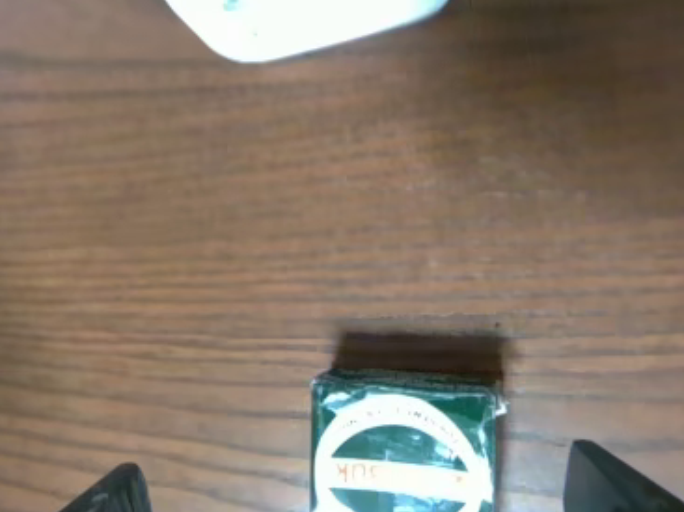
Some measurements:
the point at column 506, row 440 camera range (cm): 20.7
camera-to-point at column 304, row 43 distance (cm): 22.1
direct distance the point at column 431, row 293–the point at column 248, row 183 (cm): 8.2
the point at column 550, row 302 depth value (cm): 20.4
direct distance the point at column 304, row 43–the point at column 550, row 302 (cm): 12.6
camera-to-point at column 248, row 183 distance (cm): 23.5
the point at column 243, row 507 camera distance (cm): 23.5
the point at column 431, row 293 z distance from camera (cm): 21.5
